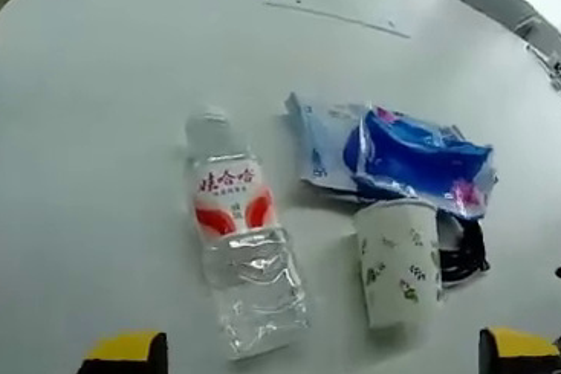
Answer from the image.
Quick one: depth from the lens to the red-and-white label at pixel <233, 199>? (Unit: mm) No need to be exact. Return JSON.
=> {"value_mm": 177}
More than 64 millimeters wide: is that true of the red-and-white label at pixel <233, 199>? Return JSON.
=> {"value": false}
